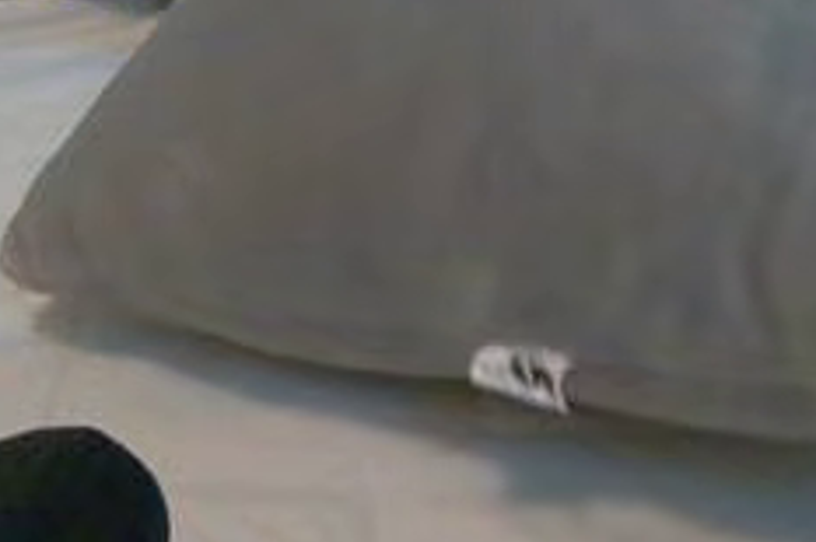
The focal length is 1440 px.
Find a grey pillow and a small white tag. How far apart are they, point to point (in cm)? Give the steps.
Grey pillow: at (642, 22), depth ≈ 31.3 cm
Small white tag: at (527, 379), depth ≈ 32.7 cm
Gap across the image ≈ 8.2 cm
Depth gap = 32.7 − 31.3 = 1.4 cm
Total distance = √(gap across the image² + depth gap²) = √(8.2² + 1.4²) = 8.3 cm
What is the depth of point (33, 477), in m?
0.089
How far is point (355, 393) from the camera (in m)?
0.398
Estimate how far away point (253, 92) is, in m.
0.352
